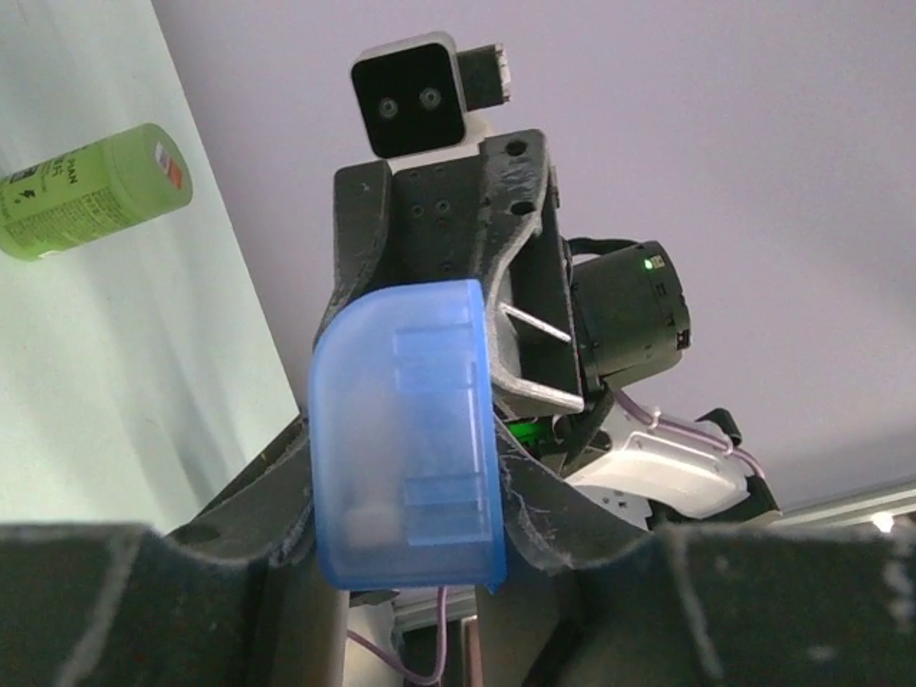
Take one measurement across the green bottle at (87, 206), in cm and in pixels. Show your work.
Actual size ≈ 4.8 cm
Edges: (68, 152), (99, 236)
Size in pixels = √((99 − 68)² + (236 − 152)²) = 90 px
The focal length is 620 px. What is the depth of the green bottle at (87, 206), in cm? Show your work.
Distance = focal length × actual size / size in pixels = 620 × 4.8 / 90 = 33.1 cm
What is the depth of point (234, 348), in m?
0.617
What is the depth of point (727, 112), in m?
0.700
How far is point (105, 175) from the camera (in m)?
0.333
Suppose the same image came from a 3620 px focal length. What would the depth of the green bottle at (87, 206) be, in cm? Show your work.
Distance = focal length × actual size / size in pixels = 3620 × 4.8 / 90 = 193.1 cm
